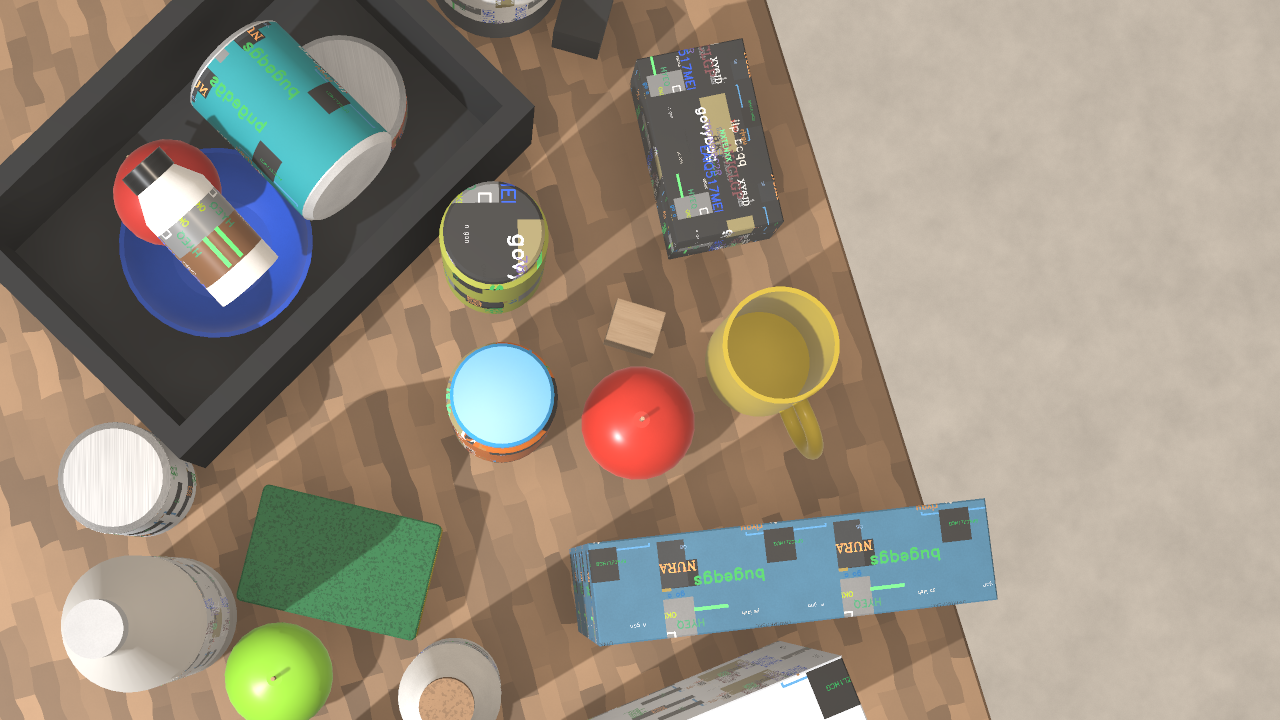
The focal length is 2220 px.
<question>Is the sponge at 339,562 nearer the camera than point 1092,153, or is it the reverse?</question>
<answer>That's the sponge at 339,562.</answer>
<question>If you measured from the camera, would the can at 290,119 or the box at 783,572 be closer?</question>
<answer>The box, by the look of it.</answer>
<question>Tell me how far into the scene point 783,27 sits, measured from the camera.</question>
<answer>Its depth is about 8.0 feet.</answer>
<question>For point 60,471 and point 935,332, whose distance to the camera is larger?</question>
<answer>point 935,332</answer>
